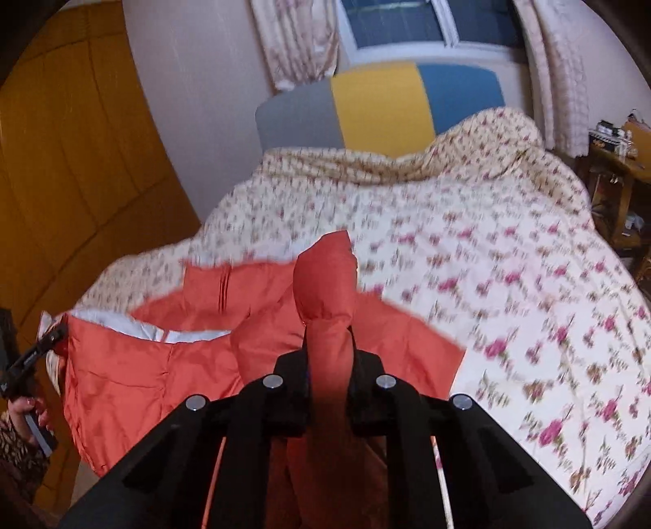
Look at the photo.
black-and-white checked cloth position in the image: not visible
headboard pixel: (379, 106)
